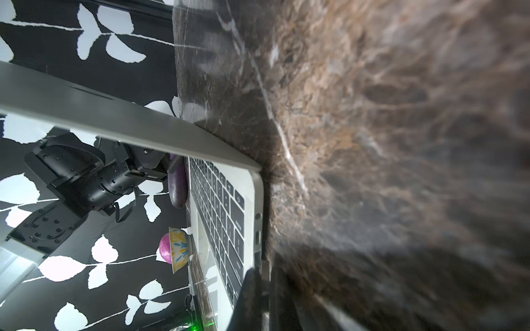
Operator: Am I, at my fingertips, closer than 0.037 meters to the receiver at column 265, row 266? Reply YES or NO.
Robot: YES
